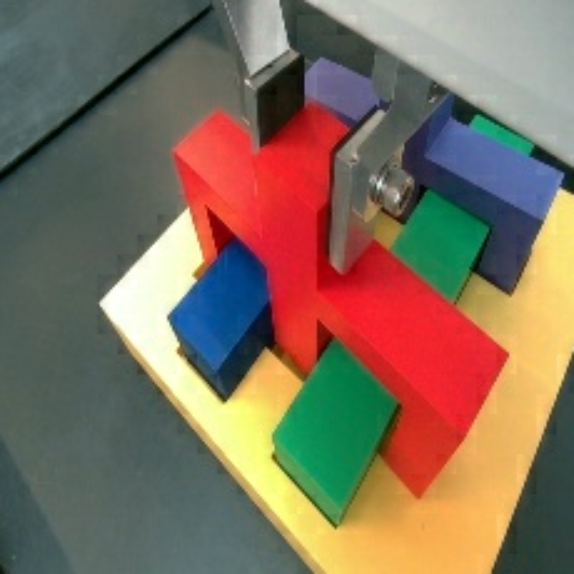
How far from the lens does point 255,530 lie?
0.225 meters

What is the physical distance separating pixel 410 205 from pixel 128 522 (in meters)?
0.224

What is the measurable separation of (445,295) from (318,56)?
0.299m

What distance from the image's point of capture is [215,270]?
0.684 feet

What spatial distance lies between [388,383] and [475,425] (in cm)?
7.2

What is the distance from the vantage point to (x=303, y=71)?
0.462 feet

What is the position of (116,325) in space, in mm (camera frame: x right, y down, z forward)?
(-104, 18, 237)

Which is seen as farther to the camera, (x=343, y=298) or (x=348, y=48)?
(x=348, y=48)

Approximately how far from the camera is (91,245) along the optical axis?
334 mm

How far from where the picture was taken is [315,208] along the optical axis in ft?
0.421

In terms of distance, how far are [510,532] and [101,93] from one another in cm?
47.5

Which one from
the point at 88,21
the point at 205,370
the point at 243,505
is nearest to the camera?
the point at 205,370

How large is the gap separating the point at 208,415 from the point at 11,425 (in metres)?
0.165

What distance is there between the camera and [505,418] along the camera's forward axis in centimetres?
18.8

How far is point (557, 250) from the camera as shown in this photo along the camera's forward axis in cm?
22.8

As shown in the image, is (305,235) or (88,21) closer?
(305,235)

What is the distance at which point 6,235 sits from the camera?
1.140ft

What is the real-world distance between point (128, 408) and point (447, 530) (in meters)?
0.204

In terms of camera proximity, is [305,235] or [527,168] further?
[527,168]

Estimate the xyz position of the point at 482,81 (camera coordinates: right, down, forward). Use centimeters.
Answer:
(3.4, -2.7, 6.6)

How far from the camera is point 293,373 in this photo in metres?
0.223

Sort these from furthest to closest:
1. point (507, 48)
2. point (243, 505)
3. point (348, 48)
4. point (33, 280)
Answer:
point (348, 48)
point (33, 280)
point (243, 505)
point (507, 48)

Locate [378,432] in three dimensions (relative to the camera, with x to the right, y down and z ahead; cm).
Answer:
(3.8, 4.5, 16.0)
